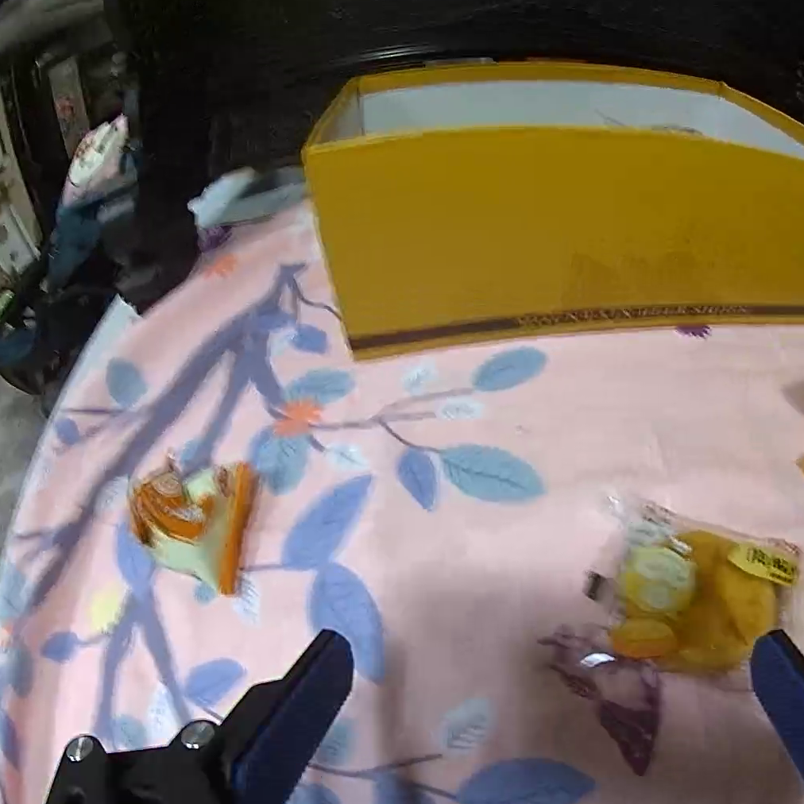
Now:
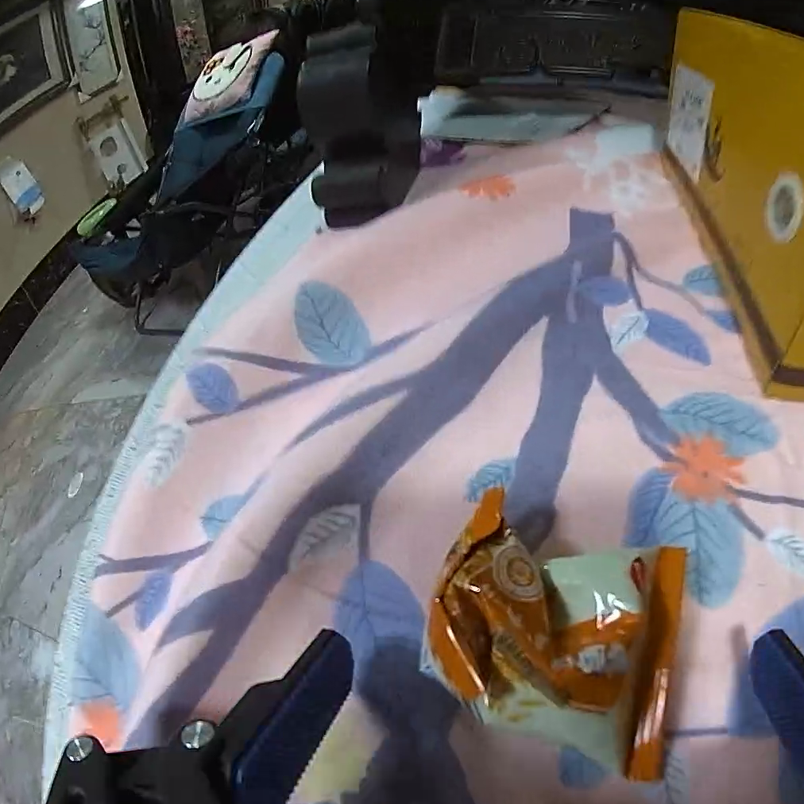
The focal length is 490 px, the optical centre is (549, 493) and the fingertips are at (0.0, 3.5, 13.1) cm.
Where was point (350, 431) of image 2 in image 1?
[122, 439]
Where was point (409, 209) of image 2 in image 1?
[175, 295]
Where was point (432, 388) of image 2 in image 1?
[161, 409]
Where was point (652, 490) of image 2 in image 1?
[261, 437]
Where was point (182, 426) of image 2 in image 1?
[50, 454]
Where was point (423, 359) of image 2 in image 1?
[157, 393]
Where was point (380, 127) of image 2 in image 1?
[146, 244]
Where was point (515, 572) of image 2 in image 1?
[168, 484]
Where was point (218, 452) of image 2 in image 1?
[69, 467]
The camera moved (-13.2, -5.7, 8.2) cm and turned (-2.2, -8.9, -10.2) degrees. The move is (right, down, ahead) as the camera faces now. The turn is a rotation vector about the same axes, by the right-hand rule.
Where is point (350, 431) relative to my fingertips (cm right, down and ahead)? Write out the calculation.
Same point in image 1: (122, 439)
Lens distortion: too large to triangulate
Depth ≈ 14.1 cm
Right of the camera ≈ -6.1 cm
Down from the camera ≈ -1.9 cm
From the fingertips = (right, down, depth) - fingertips = (-6.1, -1.9, 14.1) - (0.0, 3.5, 13.1) = (-6.1, -5.4, 1.0) cm
Between the fingers? no
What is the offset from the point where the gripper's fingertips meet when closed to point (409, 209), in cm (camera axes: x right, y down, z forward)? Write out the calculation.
Same point in image 1: (175, 295)
Lens distortion: too large to triangulate
Depth ≈ 19.6 cm
Right of the camera ≈ -6.6 cm
Down from the camera ≈ -13.4 cm
From the fingertips = (right, down, depth) - fingertips = (-6.6, -13.4, 19.6) - (0.0, 3.5, 13.1) = (-6.6, -16.9, 6.5) cm
Between the fingers? no
